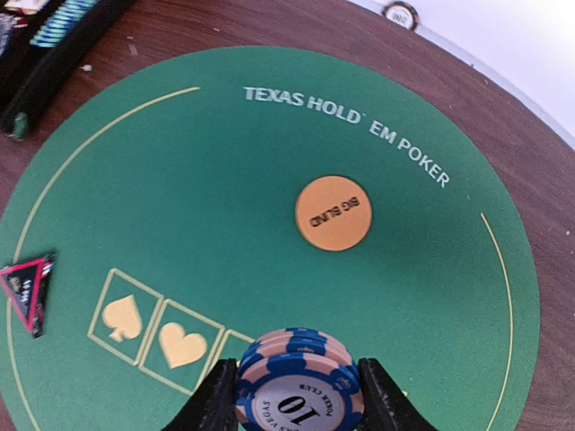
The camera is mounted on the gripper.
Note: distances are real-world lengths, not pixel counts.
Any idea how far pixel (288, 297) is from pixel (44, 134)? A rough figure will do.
Somewhere around 25 cm.
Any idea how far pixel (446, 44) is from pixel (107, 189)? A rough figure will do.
Somewhere around 33 cm.
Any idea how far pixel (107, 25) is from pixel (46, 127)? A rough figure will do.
Somewhere around 11 cm.
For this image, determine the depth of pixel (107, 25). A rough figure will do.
Roughly 21 cm.
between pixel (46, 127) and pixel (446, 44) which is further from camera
It would be pixel (446, 44).
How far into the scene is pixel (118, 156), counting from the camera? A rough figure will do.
Depth: 20 cm.
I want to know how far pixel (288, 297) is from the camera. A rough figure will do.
Close to 19 cm.
